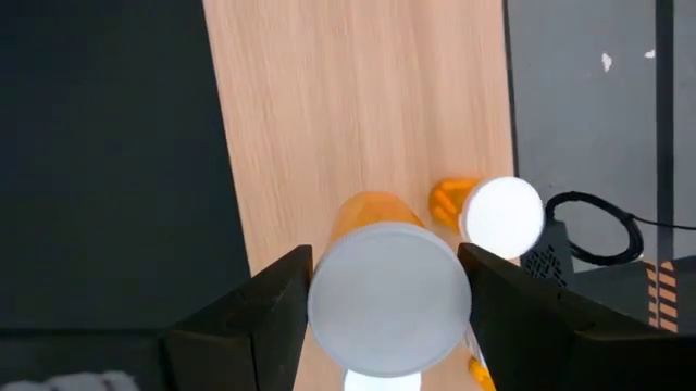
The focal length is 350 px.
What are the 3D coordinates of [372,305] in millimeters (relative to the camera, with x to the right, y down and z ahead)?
(6, 30, 97)

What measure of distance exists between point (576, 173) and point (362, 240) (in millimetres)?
1417

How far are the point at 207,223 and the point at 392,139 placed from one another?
156 mm

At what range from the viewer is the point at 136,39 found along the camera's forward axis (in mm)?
252

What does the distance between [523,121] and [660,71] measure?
0.569 meters

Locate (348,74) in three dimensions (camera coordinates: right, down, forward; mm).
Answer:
(-1, -80, 229)

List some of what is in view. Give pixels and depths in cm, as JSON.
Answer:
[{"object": "orange bottle", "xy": [383, 288], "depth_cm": 9.6}, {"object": "smaller standing bottle", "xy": [495, 212], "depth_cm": 18.7}]

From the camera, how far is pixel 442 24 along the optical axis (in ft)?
0.766

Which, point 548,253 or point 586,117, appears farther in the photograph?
point 586,117

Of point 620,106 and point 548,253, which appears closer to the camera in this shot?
point 548,253

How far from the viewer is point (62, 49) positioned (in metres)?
0.246

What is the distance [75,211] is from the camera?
26.0cm

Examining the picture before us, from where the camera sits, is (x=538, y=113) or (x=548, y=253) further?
(x=538, y=113)

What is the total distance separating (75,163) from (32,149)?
0.030m

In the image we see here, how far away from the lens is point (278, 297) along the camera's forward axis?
7.1 centimetres

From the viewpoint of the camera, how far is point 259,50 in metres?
0.220

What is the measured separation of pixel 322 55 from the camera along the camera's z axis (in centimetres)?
22.6

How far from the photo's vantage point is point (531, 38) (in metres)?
1.171
